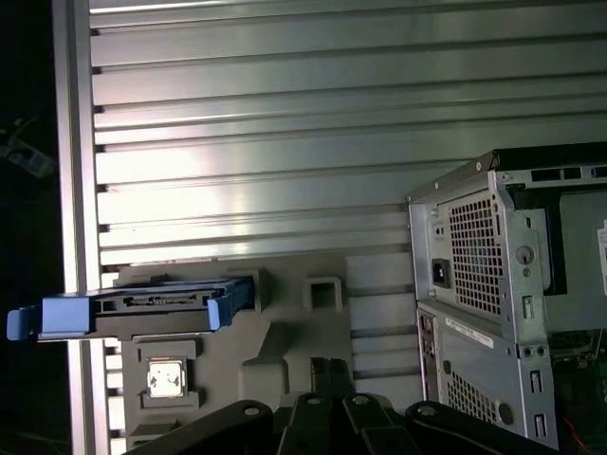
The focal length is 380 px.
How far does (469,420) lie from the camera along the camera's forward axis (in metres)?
0.101

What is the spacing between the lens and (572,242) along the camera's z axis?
8.13 inches

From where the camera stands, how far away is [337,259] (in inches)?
14.18

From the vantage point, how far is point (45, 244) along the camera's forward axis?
1.164 metres

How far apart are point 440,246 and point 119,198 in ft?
0.998

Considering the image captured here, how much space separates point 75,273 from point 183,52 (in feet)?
0.796

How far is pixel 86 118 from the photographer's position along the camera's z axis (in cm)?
36.8

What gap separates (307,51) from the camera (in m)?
0.373

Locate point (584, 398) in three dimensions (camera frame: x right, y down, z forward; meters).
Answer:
(0.258, 0.153, 0.340)

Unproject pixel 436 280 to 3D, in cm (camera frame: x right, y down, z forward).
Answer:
(11.8, 4.2, 33.2)

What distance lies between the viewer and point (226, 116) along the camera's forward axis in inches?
14.54

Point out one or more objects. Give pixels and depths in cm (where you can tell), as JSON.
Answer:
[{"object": "grey fixture", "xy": [285, 332]}, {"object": "disk", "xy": [134, 305], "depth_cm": 20.8}, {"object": "table", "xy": [285, 142], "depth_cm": 36.8}]

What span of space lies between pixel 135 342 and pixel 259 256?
14.1 cm

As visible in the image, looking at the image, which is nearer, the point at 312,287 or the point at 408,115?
the point at 312,287

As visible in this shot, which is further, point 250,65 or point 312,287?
point 250,65

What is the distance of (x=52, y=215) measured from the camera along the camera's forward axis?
3.835 feet

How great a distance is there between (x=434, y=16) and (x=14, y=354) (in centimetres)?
143.5

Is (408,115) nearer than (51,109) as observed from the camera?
Yes
